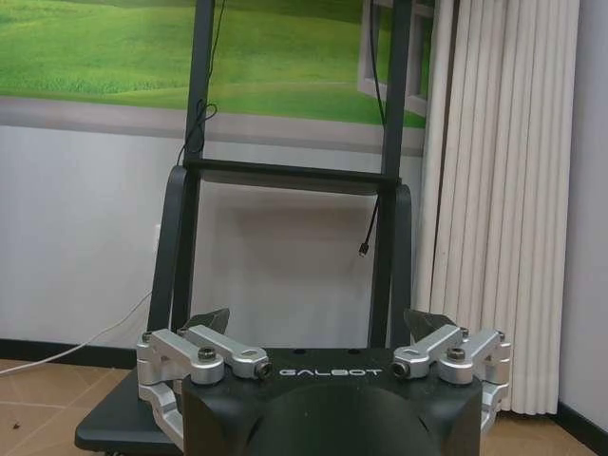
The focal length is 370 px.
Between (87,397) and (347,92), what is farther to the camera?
(347,92)

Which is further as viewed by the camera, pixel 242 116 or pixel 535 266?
pixel 242 116

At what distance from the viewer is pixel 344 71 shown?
3.558 ft

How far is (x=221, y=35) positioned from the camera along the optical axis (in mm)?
1079

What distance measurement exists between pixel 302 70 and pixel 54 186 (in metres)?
0.804

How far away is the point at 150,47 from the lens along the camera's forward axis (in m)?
1.078

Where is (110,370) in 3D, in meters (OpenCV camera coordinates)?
(-0.545, 0.404, 1.065)

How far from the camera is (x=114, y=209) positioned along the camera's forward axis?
1086mm

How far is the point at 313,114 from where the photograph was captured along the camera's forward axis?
1.086m

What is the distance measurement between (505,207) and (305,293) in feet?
1.927

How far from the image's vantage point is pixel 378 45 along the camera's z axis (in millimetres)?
1084

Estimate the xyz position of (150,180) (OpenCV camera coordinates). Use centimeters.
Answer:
(-43.6, -15.0, 108.5)

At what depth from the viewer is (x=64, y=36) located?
1.075 meters

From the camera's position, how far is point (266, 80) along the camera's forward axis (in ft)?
3.551

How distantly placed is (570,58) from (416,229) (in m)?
0.584

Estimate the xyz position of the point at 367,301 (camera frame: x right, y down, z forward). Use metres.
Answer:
(0.201, 0.209, 1.100)

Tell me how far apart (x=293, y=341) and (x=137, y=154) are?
0.716 metres

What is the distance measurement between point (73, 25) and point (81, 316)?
33.74 inches

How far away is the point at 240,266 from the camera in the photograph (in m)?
1.094

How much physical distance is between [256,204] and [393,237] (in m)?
0.429

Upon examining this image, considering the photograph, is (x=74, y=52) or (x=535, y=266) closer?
(x=535, y=266)
